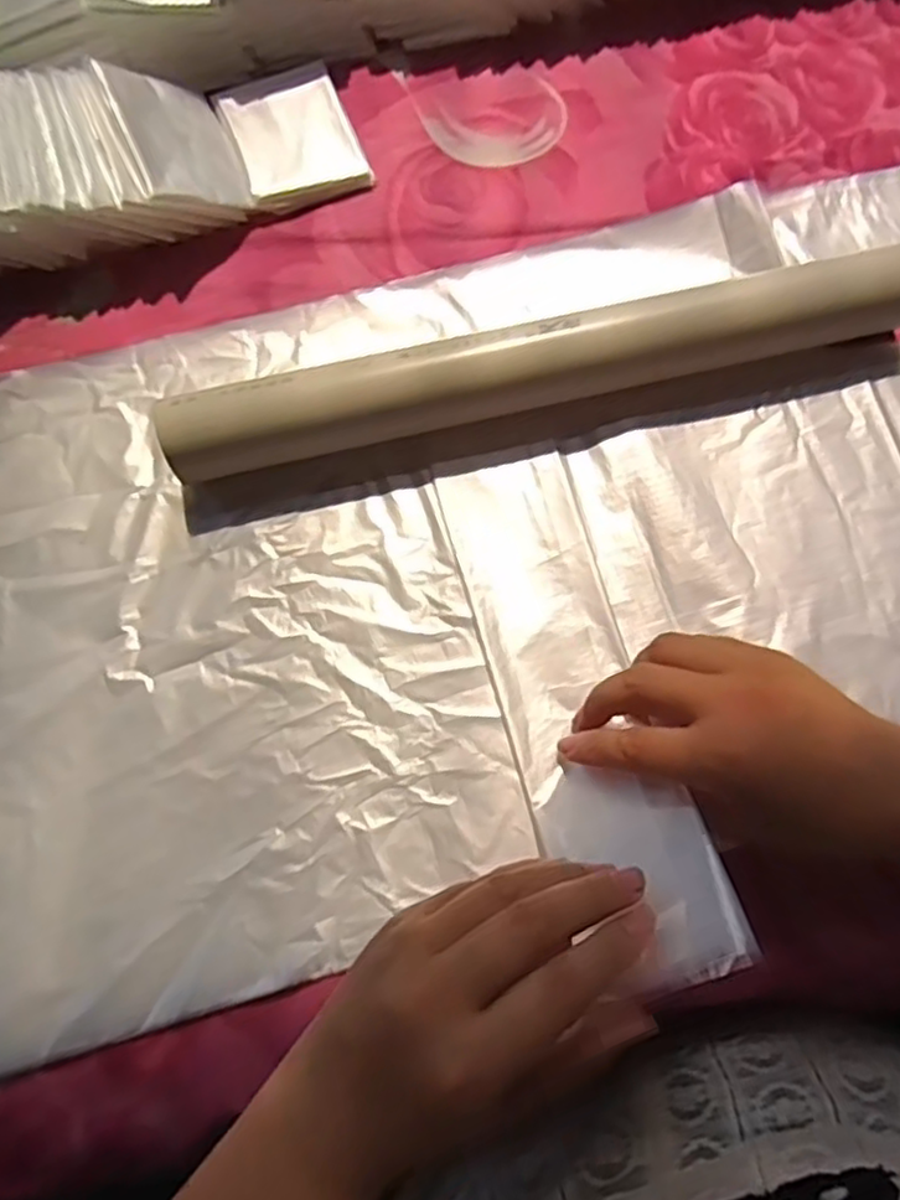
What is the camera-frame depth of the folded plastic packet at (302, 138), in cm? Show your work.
Opposite edges: (265, 78), (319, 203)
True size across the view ≈ 7.4 cm
Size in the image = √((319 - 265)² + (203 - 78)²) = 136 px
Focal length ≈ 770 px
Depth = focal length × true size / size in the image = 770 × 7.4 / 136 = 41.9 cm
